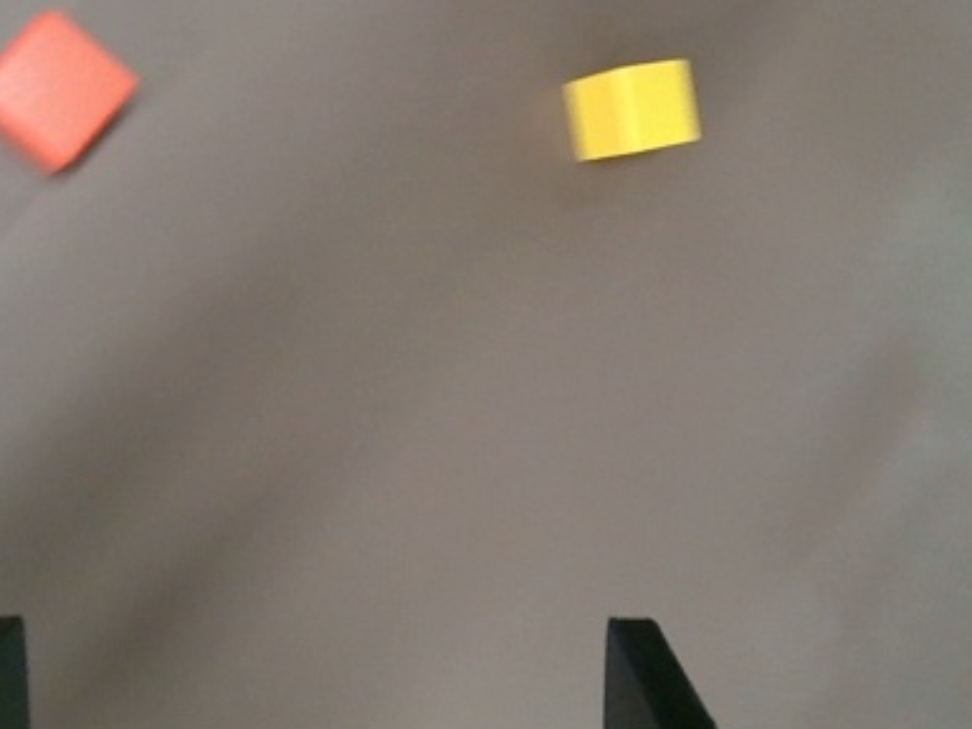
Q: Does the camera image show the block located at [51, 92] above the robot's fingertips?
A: yes
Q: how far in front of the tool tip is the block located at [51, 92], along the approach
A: 10.9 in
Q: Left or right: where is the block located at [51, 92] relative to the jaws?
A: left
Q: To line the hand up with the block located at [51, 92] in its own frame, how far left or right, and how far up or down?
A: 5.3 in to the left / 4.5 in up
